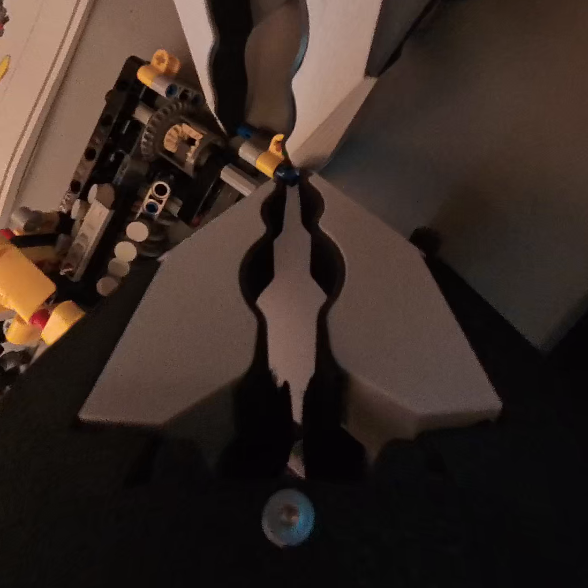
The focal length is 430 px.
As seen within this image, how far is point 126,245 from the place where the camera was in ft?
0.512

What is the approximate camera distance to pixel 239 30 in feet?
0.411

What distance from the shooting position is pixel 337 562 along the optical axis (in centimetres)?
5.2

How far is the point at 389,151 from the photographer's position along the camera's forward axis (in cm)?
14.9

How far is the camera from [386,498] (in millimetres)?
57

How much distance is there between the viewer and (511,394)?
0.071m

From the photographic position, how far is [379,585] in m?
0.051

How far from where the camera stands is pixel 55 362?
76 mm

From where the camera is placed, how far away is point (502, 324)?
0.082 m

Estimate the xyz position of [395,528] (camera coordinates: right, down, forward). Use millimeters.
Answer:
(12, 25, 55)
